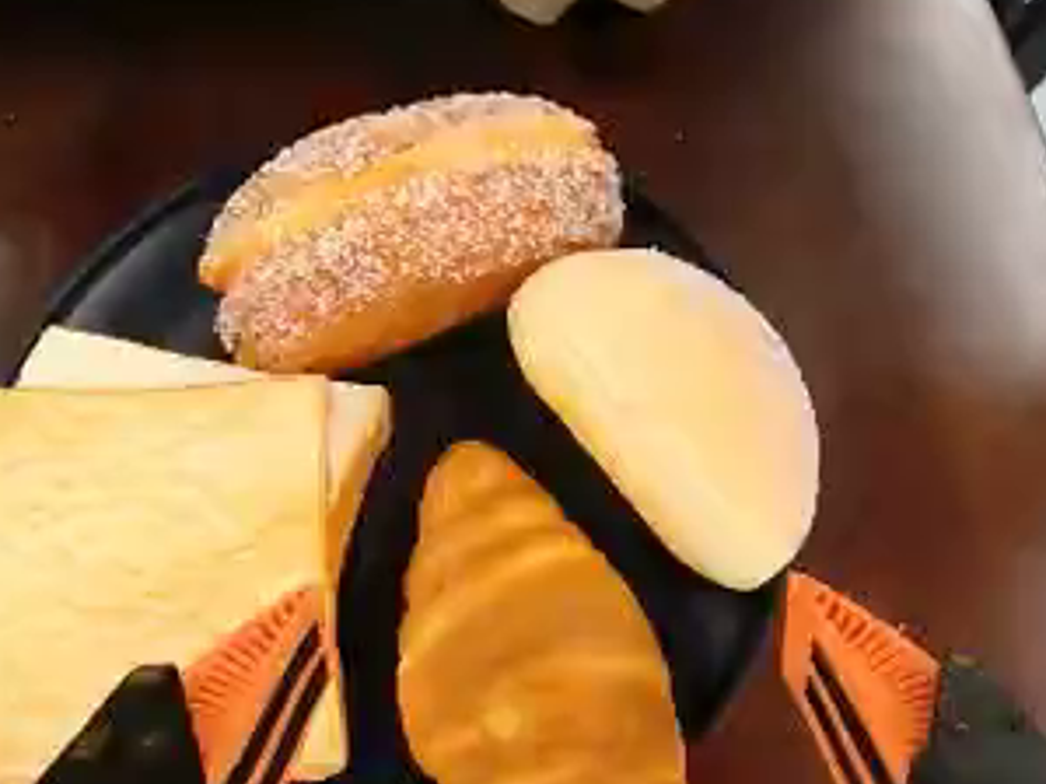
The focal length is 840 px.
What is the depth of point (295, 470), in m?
0.231
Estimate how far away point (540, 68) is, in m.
0.343
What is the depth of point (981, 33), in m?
0.346
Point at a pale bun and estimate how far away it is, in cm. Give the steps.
Location: (655, 362)
Endpoints: (568, 257), (804, 538)
Span in the image = sqrt((804 - 568)^2 + (538 - 257)^2) = 367 px
Actual span ≈ 10.5 cm
Depth = focal length * actual span / span in the image = 840 * 10.5 / 367 = 24.0 cm
